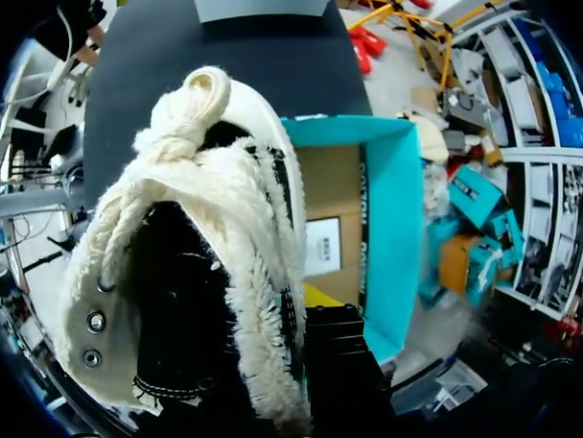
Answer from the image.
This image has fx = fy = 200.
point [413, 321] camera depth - 141.0 cm
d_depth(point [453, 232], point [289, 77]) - 79.5 cm
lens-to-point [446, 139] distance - 106.1 cm
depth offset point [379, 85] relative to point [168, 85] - 81.6 cm
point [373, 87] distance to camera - 110.6 cm
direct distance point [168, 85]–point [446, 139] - 159.3 cm
